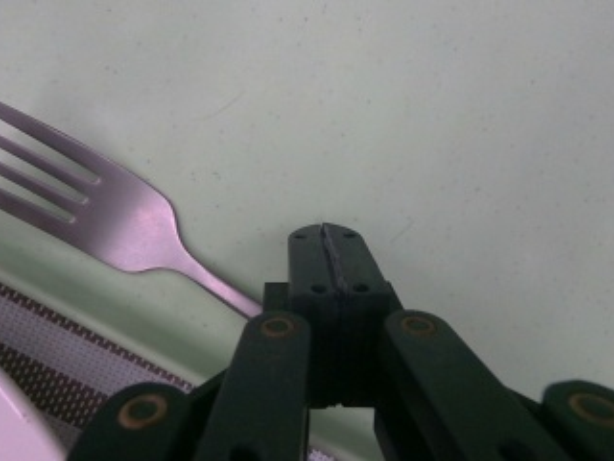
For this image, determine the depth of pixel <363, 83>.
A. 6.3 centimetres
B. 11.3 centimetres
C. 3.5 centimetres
B
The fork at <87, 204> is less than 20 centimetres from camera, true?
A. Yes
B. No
A
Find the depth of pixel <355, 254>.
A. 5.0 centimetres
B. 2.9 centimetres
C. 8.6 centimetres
C
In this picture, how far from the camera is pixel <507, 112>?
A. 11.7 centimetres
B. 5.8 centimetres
A
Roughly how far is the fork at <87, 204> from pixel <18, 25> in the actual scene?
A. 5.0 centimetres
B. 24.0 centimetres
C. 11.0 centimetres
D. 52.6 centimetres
A
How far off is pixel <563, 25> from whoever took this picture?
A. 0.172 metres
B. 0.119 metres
B
